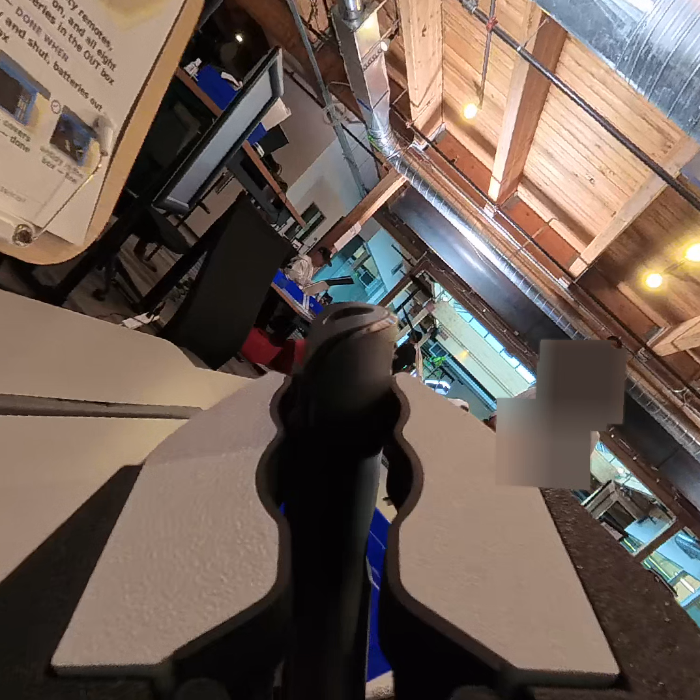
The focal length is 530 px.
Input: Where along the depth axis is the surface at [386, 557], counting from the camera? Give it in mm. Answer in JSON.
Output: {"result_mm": 74}
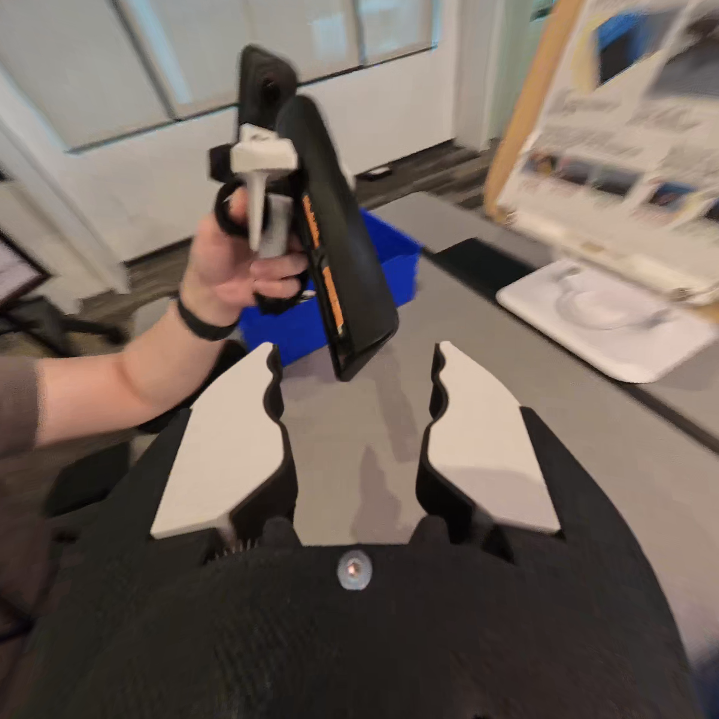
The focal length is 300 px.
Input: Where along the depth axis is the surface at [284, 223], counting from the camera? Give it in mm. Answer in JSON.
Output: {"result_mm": 239}
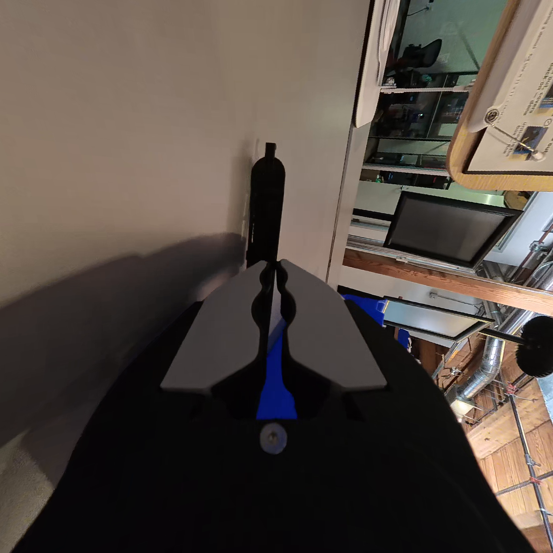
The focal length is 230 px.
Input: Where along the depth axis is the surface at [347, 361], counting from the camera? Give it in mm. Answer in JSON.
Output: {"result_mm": 71}
